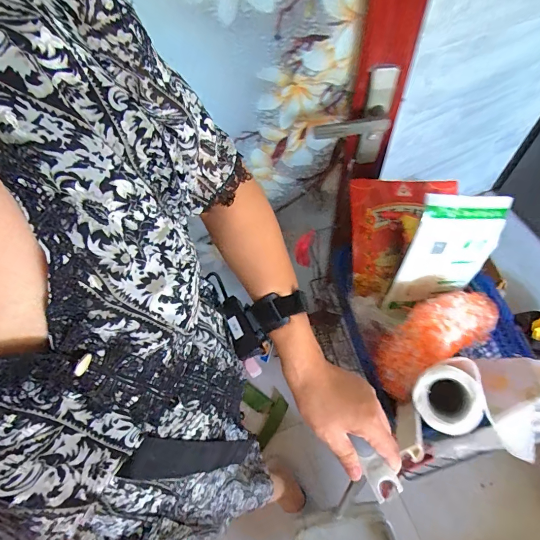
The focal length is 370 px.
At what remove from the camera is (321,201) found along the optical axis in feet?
2.622

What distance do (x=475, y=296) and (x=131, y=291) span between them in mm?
495

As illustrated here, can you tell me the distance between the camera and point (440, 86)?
3.458ft

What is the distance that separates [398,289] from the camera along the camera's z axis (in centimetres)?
59.1

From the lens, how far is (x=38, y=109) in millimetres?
180

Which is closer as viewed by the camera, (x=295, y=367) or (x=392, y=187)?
(x=295, y=367)

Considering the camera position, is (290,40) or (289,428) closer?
(290,40)

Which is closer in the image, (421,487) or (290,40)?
(290,40)

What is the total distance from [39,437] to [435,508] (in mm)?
1298

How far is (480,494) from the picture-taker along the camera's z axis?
1130 mm

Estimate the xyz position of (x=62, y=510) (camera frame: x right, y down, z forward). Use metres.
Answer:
(-0.112, 0.130, 0.198)

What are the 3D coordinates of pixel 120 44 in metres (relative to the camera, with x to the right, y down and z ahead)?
(-0.081, -0.123, 0.199)

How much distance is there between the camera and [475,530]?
3.580 ft

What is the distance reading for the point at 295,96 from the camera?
1.884 ft

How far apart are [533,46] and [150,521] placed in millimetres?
1428

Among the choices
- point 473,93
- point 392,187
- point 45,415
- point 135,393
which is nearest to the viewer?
point 45,415

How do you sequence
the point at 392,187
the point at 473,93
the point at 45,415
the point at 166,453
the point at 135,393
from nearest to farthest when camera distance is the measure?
the point at 45,415 → the point at 135,393 → the point at 166,453 → the point at 392,187 → the point at 473,93

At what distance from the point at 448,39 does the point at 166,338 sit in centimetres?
105.2

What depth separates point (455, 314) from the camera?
52.8cm

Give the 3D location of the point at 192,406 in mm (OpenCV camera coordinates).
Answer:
(-73, 128, 344)

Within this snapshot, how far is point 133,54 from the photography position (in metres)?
0.203

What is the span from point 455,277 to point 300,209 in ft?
1.135

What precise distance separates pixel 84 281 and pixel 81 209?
4.1cm
